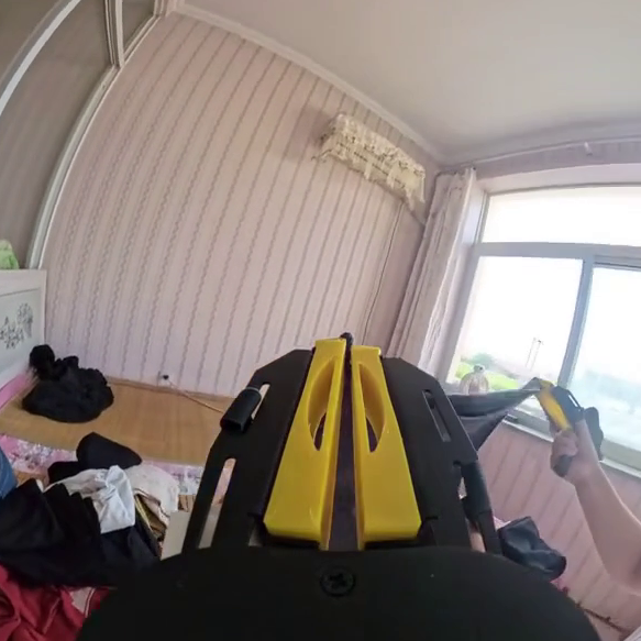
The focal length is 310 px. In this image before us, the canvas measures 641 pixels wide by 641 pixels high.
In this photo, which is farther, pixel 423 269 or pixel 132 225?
pixel 423 269

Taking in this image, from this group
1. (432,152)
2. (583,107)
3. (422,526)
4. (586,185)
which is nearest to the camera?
(422,526)

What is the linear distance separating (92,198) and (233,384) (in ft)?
4.907

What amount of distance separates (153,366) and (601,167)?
3.350 metres

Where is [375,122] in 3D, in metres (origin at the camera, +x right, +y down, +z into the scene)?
(0.413, -1.617, 2.227)

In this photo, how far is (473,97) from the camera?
1.738m

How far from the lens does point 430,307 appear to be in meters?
2.444

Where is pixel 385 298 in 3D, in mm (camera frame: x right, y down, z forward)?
(543, -187, 2574)

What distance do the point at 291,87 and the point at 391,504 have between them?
2507mm

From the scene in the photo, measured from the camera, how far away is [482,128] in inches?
80.29

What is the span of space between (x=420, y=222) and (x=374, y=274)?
701mm

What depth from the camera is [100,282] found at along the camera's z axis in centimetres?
160.0

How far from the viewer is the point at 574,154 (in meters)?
1.626

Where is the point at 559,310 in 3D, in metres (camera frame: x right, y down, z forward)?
(1.740, -0.098, 1.860)

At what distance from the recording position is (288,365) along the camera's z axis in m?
0.104

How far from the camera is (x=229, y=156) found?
5.944 ft

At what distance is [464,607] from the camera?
35 mm

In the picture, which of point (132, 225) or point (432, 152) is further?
point (432, 152)

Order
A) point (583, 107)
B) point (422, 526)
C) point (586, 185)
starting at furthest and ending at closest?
point (586, 185) > point (583, 107) > point (422, 526)

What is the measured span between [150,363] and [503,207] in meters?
3.116

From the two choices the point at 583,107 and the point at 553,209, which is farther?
the point at 553,209

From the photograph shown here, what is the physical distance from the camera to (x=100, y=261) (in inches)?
62.23

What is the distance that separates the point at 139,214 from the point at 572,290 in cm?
294.1
